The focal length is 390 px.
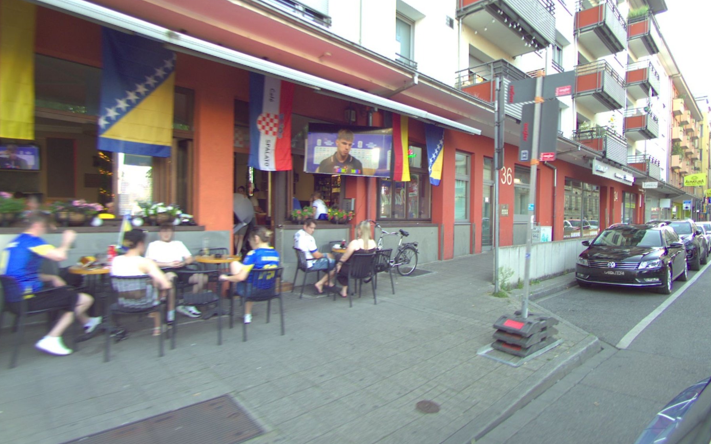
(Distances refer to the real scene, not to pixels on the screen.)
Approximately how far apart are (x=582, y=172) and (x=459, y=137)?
11.0 metres

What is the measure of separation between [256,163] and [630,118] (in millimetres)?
26585

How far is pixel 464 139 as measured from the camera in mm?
11284

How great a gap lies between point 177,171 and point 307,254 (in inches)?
100

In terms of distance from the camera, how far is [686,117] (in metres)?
43.8

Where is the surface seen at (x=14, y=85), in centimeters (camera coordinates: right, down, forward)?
(-374, -144, 429)

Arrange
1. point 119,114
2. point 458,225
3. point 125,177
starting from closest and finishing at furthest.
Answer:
1. point 119,114
2. point 125,177
3. point 458,225

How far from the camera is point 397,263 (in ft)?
27.3

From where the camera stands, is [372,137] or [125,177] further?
[372,137]

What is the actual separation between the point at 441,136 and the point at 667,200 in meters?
36.5

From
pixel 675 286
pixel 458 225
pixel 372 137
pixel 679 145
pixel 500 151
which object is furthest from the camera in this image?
pixel 679 145

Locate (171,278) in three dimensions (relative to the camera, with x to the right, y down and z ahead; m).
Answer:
(-1.96, 0.58, 4.17)

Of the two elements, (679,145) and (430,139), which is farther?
(679,145)

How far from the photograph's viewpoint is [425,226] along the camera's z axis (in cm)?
1024

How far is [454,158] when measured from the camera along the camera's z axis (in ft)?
40.5

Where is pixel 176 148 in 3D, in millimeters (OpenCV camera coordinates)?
(-3008, -1195, 6576)

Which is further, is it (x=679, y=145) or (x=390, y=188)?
(x=679, y=145)

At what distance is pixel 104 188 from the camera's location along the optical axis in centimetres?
983

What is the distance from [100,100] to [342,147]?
408cm

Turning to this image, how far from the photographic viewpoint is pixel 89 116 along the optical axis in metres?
5.22

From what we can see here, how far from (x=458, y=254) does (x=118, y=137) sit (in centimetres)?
888

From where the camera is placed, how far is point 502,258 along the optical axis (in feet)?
25.8

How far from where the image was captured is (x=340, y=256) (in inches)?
253
